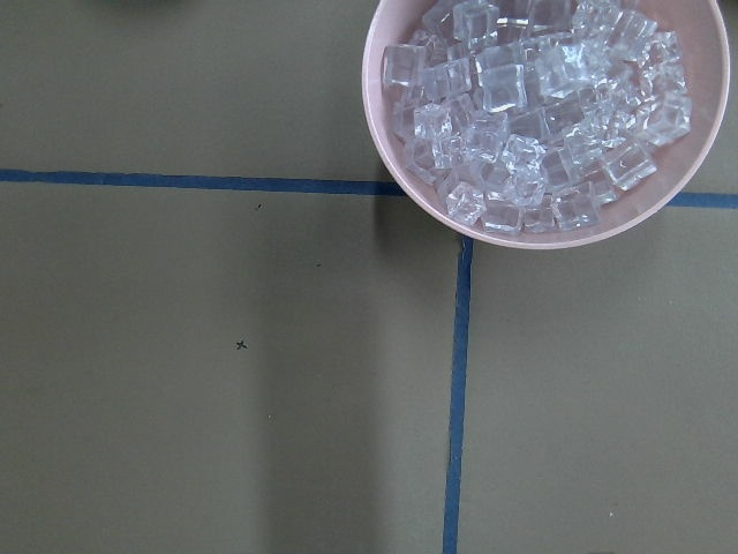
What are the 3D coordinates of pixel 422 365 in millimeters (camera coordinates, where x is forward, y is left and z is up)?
(401, -39, -68)

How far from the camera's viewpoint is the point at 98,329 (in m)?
0.43

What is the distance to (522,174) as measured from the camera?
0.34m

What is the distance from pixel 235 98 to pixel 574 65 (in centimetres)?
24.9

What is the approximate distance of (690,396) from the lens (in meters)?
0.38

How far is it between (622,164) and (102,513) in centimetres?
46.0

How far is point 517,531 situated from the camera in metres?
0.39

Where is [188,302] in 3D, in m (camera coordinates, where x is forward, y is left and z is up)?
(0.420, 0.143, -0.022)

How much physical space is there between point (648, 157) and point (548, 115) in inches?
2.63

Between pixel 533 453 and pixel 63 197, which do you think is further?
pixel 63 197

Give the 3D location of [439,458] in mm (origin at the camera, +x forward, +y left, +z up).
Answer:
(398, -52, -137)

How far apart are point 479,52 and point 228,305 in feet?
0.84

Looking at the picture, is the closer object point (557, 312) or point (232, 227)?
point (557, 312)

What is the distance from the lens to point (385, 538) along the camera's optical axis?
401 millimetres

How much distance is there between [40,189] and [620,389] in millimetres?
478

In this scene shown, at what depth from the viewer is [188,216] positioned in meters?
0.42

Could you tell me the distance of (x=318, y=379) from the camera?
408 millimetres

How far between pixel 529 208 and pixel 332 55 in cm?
19.6

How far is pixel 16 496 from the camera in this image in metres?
0.43

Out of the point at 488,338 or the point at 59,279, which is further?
the point at 59,279

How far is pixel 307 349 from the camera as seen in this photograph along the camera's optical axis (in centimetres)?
41.0
